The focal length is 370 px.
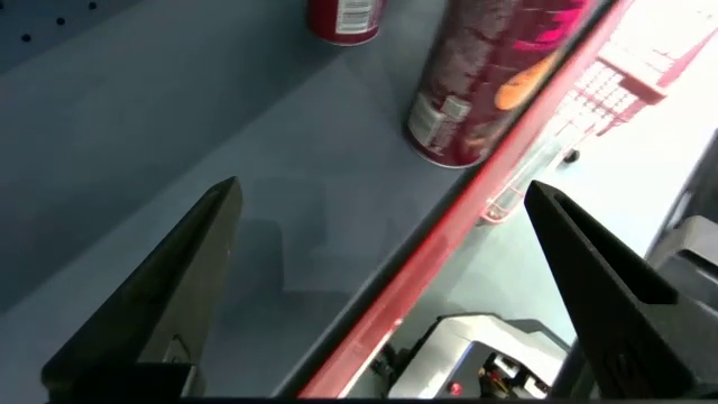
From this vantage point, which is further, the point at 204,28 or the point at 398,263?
the point at 204,28

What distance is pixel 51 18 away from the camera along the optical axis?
0.25 meters

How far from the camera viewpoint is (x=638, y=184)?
1482mm

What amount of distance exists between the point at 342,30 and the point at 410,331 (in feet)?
3.29

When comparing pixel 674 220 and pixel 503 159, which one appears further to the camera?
pixel 674 220

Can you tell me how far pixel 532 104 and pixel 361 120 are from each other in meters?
0.14

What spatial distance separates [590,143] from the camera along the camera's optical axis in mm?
1522

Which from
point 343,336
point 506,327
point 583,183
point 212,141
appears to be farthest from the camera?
point 583,183

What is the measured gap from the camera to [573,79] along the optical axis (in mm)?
335

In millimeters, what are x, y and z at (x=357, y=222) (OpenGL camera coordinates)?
(-2, -8, -230)

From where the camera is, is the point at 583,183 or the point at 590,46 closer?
the point at 590,46

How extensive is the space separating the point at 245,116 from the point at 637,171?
1759 millimetres

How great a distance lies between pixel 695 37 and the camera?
2.861 feet

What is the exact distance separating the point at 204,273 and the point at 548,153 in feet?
5.19

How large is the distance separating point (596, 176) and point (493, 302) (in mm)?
714

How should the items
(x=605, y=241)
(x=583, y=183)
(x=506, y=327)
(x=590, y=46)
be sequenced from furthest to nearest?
(x=583, y=183) > (x=506, y=327) > (x=590, y=46) > (x=605, y=241)

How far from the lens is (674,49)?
91.2 cm

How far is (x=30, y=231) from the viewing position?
207 millimetres

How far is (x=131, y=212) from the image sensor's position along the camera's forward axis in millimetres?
218

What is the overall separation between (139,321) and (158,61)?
0.26 metres

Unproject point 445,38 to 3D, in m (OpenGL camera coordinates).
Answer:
(0.045, 0.089, -0.191)

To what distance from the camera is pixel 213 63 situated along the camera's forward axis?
0.27 metres

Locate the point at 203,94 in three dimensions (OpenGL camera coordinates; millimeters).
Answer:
(-110, 81, -258)
